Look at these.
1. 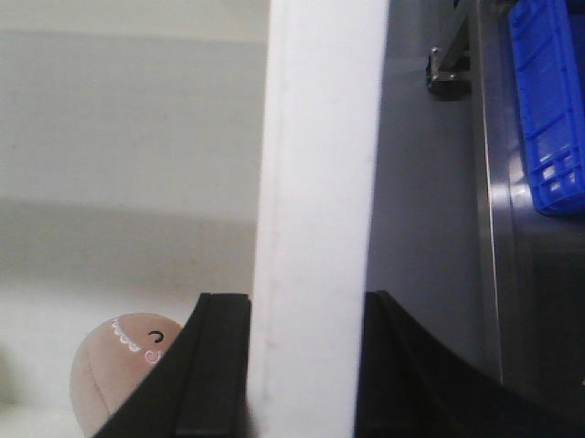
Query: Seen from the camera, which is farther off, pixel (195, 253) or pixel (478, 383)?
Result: pixel (195, 253)
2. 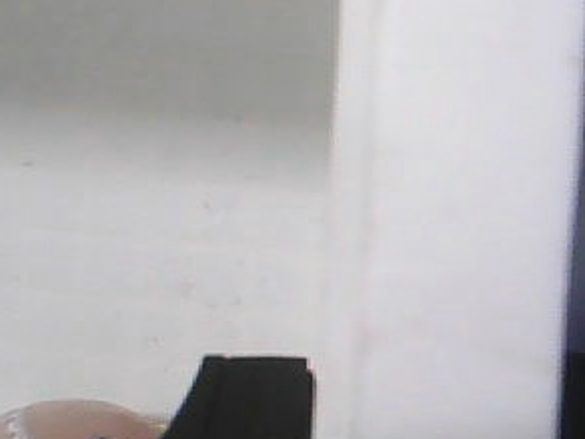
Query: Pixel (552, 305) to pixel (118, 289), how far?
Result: 9.5 inches
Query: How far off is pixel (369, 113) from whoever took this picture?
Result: 3.1 inches
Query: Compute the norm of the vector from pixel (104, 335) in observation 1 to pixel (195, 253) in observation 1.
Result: 2.8 inches
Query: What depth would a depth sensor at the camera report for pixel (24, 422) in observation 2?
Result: 11.7 inches
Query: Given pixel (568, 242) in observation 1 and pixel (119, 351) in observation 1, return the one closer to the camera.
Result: pixel (119, 351) in observation 1
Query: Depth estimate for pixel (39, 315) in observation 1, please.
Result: 12.3 inches
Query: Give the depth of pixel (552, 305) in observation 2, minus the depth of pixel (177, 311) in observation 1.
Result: -8.8 inches
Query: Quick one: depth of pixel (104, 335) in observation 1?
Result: 10.7 inches
